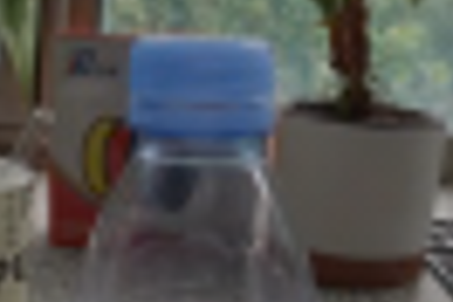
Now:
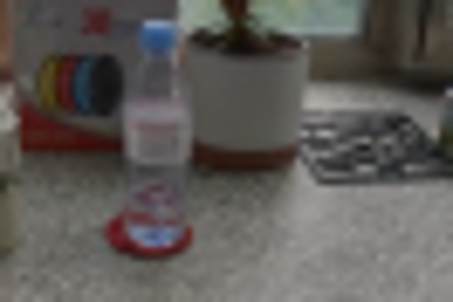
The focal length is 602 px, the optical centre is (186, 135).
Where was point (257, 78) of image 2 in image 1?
[381, 156]
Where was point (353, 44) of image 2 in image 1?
out of view
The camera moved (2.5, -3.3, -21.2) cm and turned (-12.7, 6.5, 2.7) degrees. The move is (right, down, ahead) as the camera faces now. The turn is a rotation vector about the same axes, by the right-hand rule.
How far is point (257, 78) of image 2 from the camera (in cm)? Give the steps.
Match in image 1: (381, 156)
Lens distortion: too large to triangulate
Estimated depth ~ 71.7 cm
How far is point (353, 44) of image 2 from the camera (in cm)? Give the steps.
Match in image 1: out of view, so can't triangulate
Estimated depth ~ 115.9 cm
